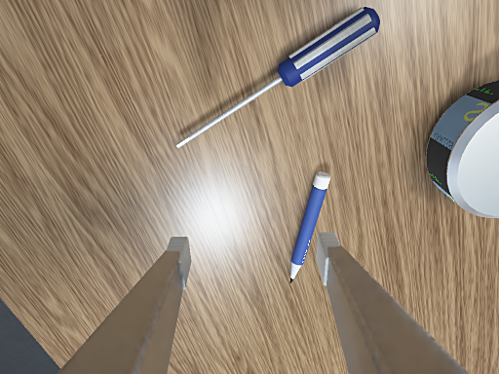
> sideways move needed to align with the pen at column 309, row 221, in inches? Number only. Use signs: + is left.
-1.7
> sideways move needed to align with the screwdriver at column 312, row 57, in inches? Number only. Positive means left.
-1.3
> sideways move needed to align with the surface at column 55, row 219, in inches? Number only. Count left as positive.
5.7
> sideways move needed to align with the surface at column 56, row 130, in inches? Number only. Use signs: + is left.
5.0
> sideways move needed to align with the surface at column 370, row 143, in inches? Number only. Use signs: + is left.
-3.2
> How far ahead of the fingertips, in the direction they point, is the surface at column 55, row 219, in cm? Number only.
8.5
